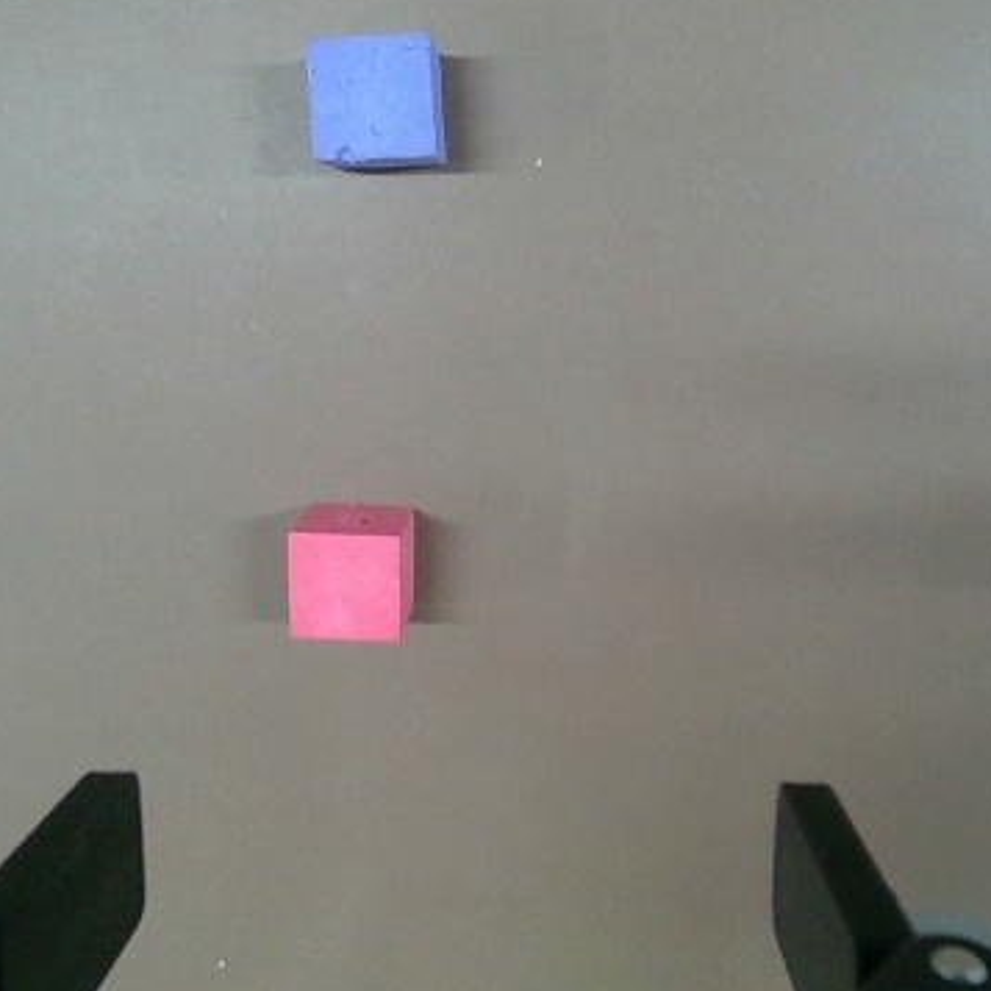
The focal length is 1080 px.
If the hand keeps moving straight where it points, how far until the fingertips are level with the pinkish-red block at (348, 551)?
(1) 0.400 meters
(2) 1.766 meters
(3) 0.840 meters
(1)

how to center the jaws on the purple-blue block at (373, 84)? left or right, up or down, how much
(1) 0.066 meters left and 0.201 meters down
(2) 0.066 meters right and 0.201 meters down
(3) 0.066 meters right and 0.201 meters up
(4) 0.066 meters left and 0.201 meters up
(4)

tcp to the purple-blue block at (373, 84) along the approach axis, how far
(1) 0.184 meters
(2) 0.378 meters
(2)

Where is the pinkish-red block at (348, 551) left-right relative to the gripper fingers, and how far?
(1) 0.085 meters right
(2) 0.085 meters left
(2)

